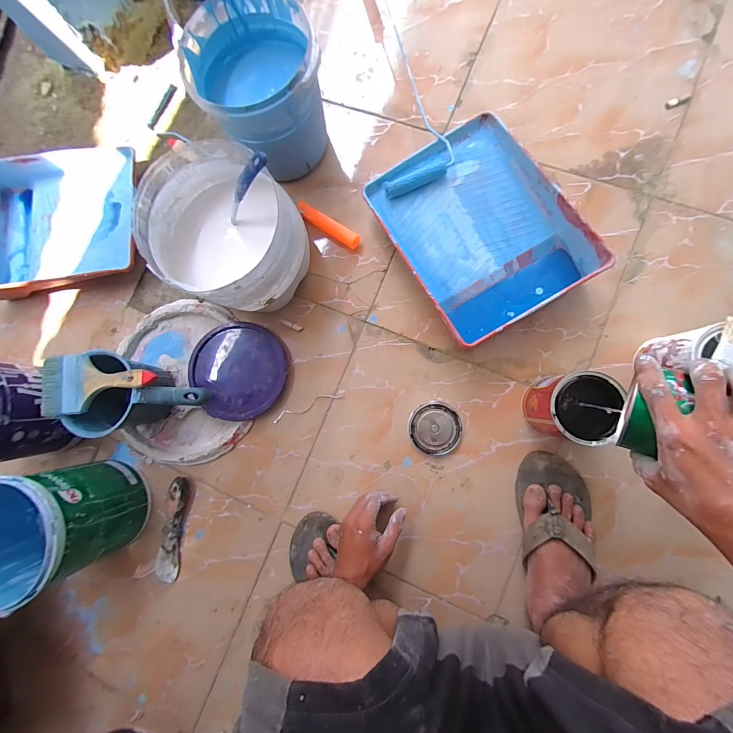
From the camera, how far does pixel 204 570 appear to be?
63.2 cm

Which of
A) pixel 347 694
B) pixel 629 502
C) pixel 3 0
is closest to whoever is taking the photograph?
pixel 347 694

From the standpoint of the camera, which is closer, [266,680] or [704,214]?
[266,680]

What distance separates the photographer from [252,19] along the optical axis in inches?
21.65

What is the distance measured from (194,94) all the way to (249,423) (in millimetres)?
543

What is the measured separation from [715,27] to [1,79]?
152.6 cm

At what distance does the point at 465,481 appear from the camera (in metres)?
0.59

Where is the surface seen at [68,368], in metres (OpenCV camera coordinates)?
(-0.487, 0.004, 0.542)

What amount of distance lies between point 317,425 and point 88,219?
2.509 feet

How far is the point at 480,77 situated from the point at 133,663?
4.387 ft

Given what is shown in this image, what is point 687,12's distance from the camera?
0.64 m

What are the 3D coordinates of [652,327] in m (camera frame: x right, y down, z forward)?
(0.498, -0.068, 0.578)

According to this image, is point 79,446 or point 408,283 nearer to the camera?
point 408,283

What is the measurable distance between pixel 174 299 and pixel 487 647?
796mm

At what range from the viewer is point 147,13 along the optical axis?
2.409ft

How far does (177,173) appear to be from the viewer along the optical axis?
1.767 ft

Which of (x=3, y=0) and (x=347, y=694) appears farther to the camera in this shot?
(x=3, y=0)

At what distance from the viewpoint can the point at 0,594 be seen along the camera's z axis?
1.707ft

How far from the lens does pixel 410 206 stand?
24.38 inches

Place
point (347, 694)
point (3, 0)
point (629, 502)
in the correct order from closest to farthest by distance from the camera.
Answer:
point (347, 694), point (629, 502), point (3, 0)

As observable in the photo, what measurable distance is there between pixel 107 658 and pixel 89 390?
1.796 ft

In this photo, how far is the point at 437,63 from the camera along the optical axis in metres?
0.68

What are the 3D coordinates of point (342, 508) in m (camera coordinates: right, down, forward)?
(-0.043, 0.261, 0.607)
